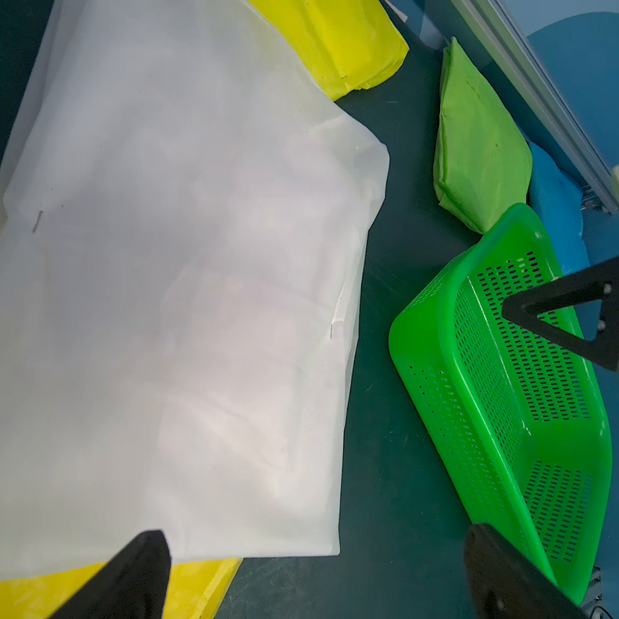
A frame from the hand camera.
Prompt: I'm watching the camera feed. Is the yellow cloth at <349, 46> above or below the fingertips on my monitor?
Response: above

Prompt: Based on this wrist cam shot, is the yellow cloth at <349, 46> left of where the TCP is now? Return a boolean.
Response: false

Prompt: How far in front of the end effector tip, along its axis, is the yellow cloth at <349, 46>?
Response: approximately 13.7in

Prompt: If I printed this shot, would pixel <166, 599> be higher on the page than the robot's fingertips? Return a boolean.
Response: false

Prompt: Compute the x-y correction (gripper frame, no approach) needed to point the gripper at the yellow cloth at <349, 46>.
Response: 1.2in right; 6.2in up

